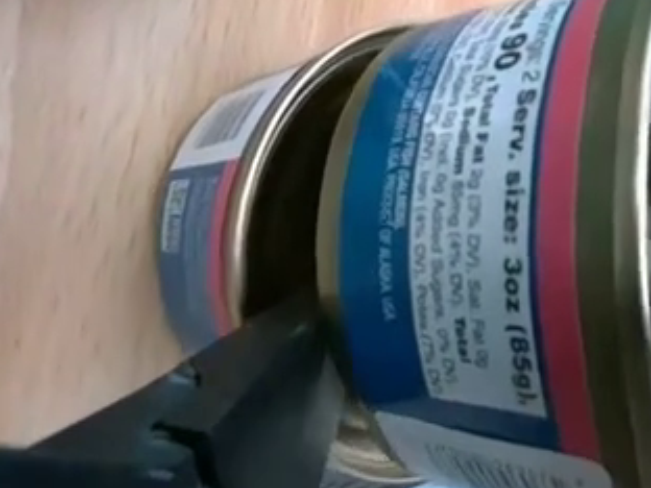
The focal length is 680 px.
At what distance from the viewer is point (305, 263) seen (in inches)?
4.61

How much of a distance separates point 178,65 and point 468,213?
0.084 m

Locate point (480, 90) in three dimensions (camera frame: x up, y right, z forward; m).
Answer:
(0.021, 0.021, 0.090)

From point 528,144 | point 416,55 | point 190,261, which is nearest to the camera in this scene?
point 528,144

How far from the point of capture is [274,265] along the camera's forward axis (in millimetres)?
116

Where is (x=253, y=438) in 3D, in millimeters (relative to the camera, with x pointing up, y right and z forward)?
(-21, -7, 78)

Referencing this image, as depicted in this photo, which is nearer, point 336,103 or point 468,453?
point 468,453

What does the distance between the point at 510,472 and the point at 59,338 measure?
3.43 inches

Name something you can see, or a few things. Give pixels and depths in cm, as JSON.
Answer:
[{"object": "blue-and-red labelled tin", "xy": [474, 240], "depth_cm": 8.5}]

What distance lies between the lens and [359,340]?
0.323 feet

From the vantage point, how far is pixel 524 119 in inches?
3.29

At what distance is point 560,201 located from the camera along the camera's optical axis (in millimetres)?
78

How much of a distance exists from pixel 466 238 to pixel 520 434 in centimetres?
2.7

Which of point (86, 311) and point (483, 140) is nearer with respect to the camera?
point (483, 140)

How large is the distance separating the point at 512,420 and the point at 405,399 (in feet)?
0.053

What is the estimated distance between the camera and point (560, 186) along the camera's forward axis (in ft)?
0.258

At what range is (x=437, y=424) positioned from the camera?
9.7 centimetres

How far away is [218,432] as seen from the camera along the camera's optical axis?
0.225 ft
